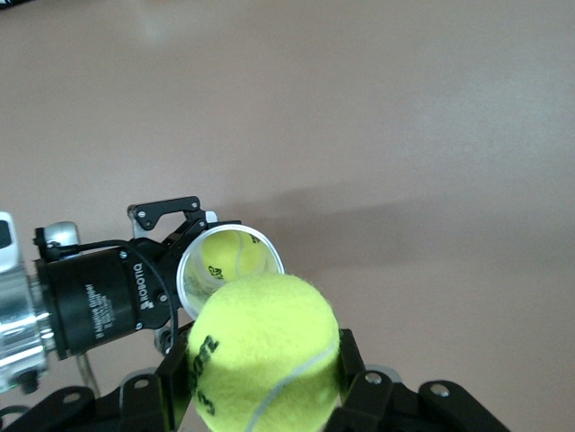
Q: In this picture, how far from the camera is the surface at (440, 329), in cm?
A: 44.7 cm
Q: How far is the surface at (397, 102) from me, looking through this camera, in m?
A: 0.427 m
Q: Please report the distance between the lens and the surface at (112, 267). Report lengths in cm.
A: 27.5 cm
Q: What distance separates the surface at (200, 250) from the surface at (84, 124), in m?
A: 0.357 m
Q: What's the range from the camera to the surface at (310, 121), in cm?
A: 44.9 cm
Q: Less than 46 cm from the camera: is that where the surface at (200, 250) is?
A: Yes
